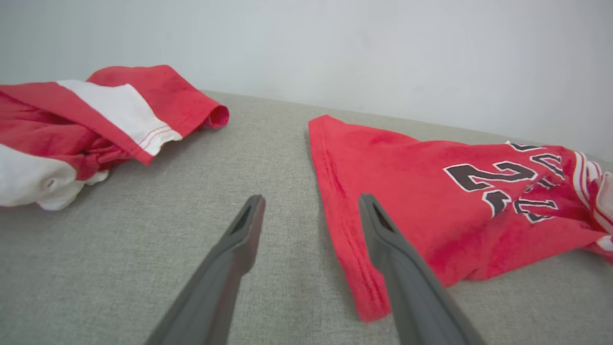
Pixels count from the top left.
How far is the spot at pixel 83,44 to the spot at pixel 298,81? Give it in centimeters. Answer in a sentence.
The direct distance between the spot at pixel 83,44 and the spot at pixel 298,81 works out to 47.4 centimeters.
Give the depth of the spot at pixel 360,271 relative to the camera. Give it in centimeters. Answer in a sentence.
In this image, the depth of the spot at pixel 360,271 is roughly 15.3 centimeters.
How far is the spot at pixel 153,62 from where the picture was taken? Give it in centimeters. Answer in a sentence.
The spot at pixel 153,62 has a depth from the camera of 51.1 centimeters.
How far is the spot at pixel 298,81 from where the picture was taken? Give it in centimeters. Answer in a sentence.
The distance between the lens and the spot at pixel 298,81 is 54.6 centimeters.
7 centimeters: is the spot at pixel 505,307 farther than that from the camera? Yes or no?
yes
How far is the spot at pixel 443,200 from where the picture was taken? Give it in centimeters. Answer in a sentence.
Measured from the camera, the spot at pixel 443,200 is 19.6 centimeters away.
